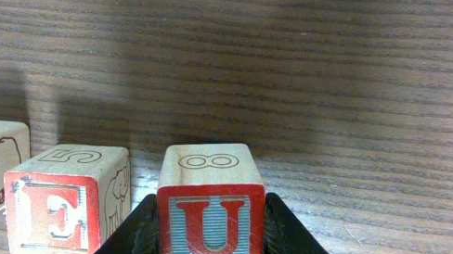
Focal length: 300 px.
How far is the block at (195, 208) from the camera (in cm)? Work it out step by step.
Physical size ≈ 2.8 cm
Edges: (159, 208), (263, 208)
Apparent size = 263 - 159 = 104 px
Depth = focal length * physical size / apparent size = 300 * 2.8 / 104 = 8.1 cm
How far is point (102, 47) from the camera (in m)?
0.113
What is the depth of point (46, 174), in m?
0.090
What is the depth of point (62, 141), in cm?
12.0
